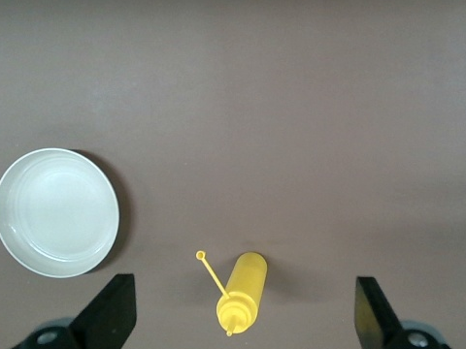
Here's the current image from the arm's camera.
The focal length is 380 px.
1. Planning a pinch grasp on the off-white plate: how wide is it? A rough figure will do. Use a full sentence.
Edge to edge, the off-white plate spans 8 inches.
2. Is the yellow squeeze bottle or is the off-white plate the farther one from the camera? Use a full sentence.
Comparing the off-white plate and the yellow squeeze bottle, the more distant object is the off-white plate.
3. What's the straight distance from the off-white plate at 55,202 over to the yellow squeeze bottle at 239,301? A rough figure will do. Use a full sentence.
The real-world distance between the off-white plate at 55,202 and the yellow squeeze bottle at 239,301 is approximately 14 inches.
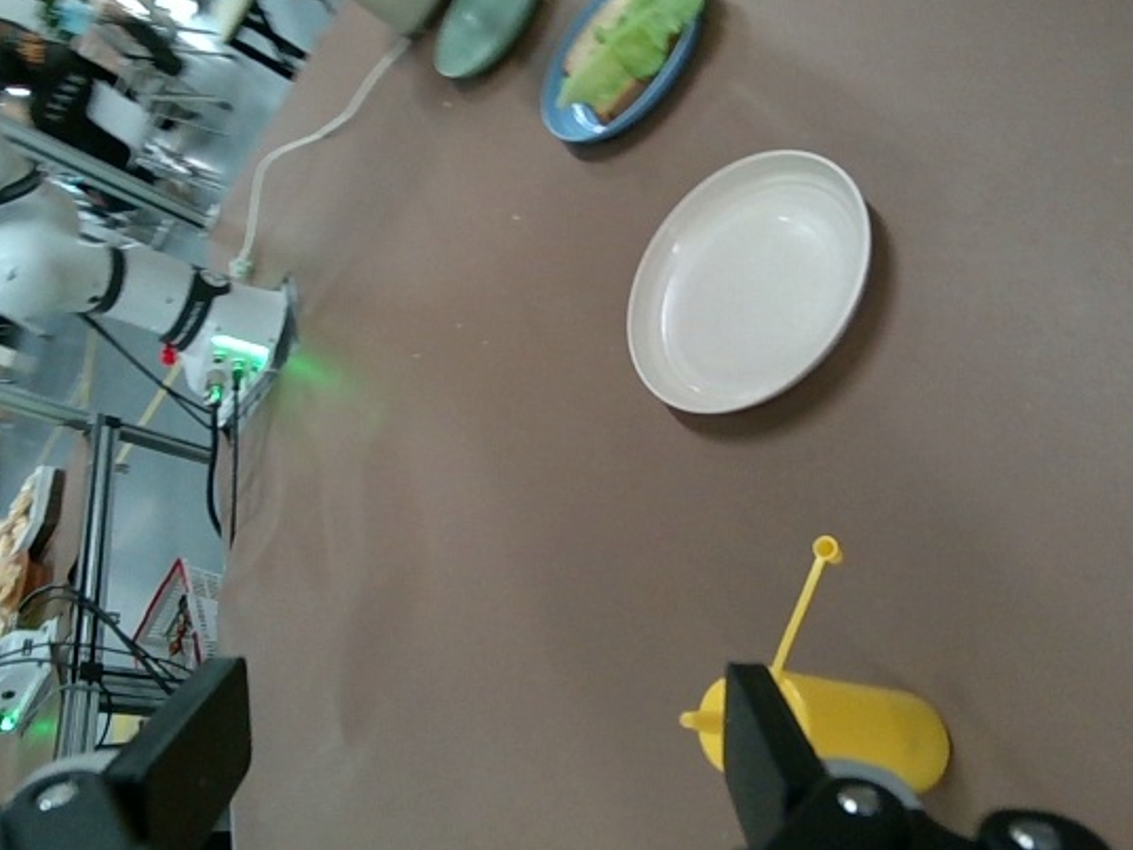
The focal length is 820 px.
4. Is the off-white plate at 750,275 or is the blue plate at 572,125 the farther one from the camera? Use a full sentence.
Comparing the blue plate at 572,125 and the off-white plate at 750,275, the more distant object is the blue plate.
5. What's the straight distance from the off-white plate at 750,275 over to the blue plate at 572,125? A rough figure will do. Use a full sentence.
The real-world distance between the off-white plate at 750,275 and the blue plate at 572,125 is approximately 12 inches.
